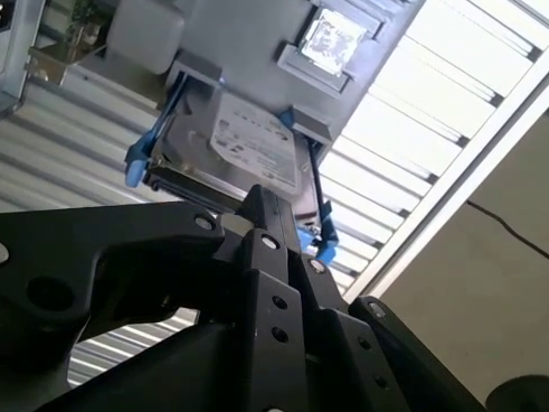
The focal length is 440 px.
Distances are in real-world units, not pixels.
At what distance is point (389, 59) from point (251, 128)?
12.6cm

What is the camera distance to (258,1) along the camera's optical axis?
0.313 metres

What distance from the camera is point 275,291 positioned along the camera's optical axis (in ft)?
0.310

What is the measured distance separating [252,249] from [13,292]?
0.058 meters

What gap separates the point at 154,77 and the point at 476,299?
1459mm

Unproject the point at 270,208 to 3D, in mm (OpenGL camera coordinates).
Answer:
(-2, -1, -145)

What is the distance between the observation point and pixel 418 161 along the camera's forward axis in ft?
1.273

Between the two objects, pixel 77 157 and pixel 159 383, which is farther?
pixel 77 157

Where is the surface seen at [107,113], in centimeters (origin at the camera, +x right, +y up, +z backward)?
(-13.6, 7.5, -35.6)

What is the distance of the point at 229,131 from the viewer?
27.6 centimetres

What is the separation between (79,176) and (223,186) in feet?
0.706

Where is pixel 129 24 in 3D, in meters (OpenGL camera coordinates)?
(-0.063, 0.079, -0.191)

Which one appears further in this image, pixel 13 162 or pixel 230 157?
pixel 13 162

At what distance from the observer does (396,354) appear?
0.103 meters

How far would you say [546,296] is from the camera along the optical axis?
1.506 meters

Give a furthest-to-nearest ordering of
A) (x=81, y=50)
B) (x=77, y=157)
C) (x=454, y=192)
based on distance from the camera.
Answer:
(x=454, y=192) > (x=77, y=157) > (x=81, y=50)

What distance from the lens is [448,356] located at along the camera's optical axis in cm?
164.5

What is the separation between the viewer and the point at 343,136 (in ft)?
1.228

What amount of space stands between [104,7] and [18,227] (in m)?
0.276

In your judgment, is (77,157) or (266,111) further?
(77,157)

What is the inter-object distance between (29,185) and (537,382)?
78.39 inches

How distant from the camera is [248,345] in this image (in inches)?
2.92

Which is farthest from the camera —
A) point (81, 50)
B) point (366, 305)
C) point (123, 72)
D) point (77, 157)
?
point (77, 157)
